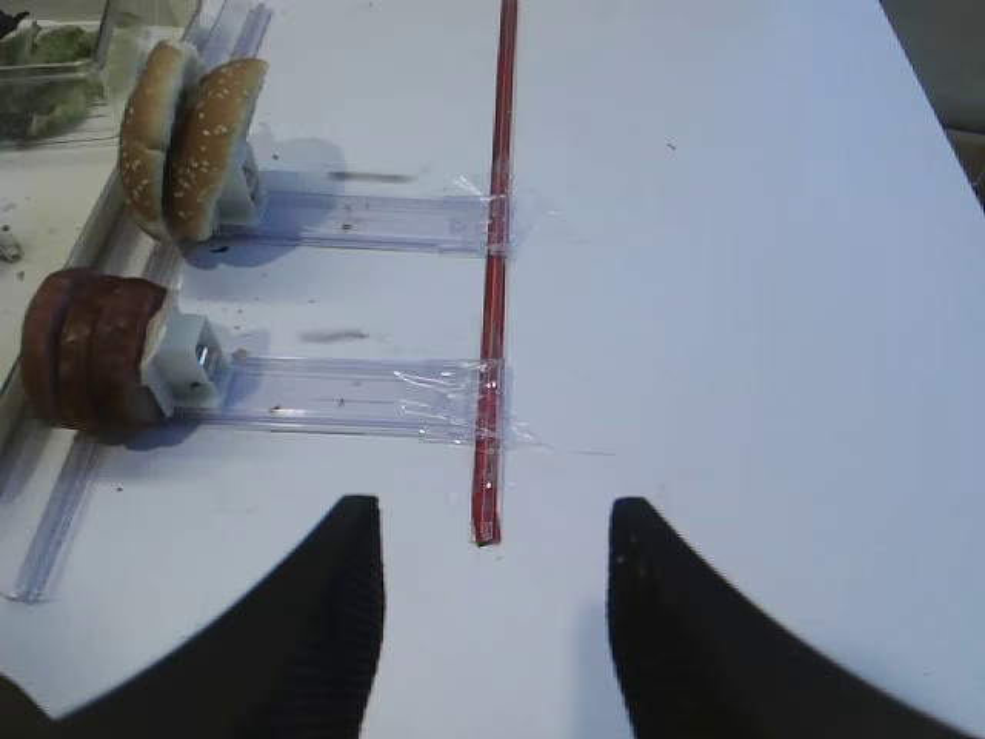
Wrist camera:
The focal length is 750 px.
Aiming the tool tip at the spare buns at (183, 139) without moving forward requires 133 mm to the left and 31 mm up.
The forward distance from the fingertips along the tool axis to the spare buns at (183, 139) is 234 mm.
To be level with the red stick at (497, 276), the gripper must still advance 254 mm.
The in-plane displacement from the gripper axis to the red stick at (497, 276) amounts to 3 mm to the right and 37 mm down.
